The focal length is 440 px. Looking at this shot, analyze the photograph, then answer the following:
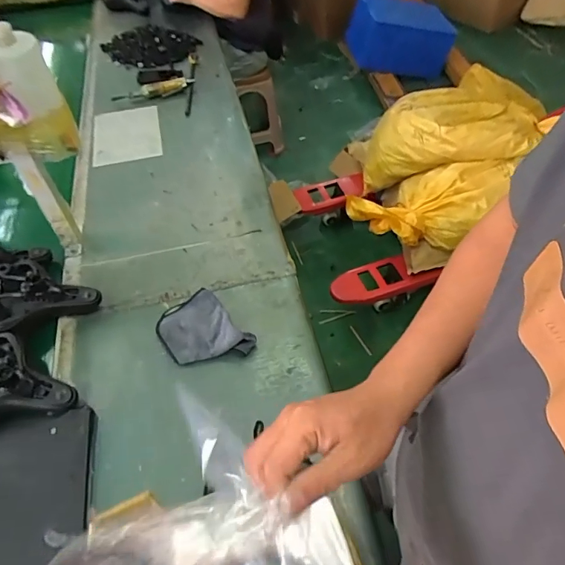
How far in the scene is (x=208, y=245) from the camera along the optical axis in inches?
42.07

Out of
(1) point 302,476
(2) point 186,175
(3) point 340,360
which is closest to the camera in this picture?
(1) point 302,476

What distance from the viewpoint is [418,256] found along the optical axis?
1.567m

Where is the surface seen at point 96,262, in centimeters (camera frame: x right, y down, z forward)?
(-44.0, -4.7, 103.6)

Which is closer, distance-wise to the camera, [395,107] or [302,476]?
[302,476]

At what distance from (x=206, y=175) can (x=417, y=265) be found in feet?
2.665

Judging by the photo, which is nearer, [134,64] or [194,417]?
[194,417]

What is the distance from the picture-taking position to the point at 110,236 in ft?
3.536

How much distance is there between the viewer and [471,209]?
4.676 ft

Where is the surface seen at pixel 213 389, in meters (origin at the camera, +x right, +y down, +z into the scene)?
(-0.131, 0.204, 0.834)

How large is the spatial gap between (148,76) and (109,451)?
132.7 centimetres

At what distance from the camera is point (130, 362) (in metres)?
0.890

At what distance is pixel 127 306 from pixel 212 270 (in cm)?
20.2

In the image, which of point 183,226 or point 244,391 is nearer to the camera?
point 244,391

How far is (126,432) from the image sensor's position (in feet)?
2.621

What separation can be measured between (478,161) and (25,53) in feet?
4.332

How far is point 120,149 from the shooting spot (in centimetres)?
128.7

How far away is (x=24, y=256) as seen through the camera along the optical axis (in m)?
1.004

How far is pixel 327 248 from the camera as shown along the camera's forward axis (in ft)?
6.295

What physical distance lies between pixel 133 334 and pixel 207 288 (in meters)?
0.186

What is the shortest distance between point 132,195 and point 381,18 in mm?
2069

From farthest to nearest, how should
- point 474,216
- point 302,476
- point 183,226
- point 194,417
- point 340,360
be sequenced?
point 340,360, point 474,216, point 183,226, point 194,417, point 302,476

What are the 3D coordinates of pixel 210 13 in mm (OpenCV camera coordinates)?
(-312, -1169, 1910)
